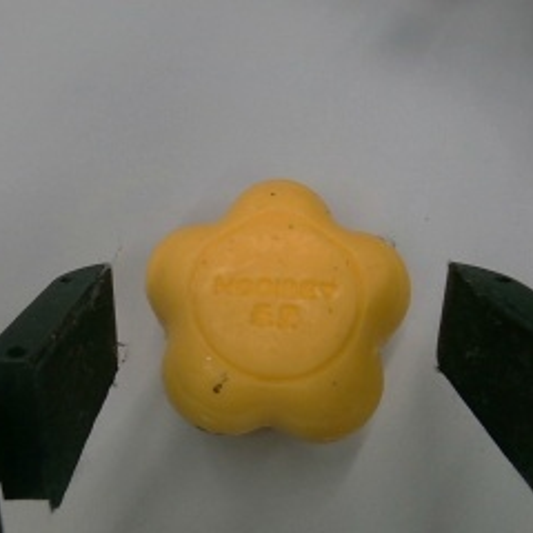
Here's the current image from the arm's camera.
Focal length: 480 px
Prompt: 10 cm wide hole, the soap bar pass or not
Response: Yes

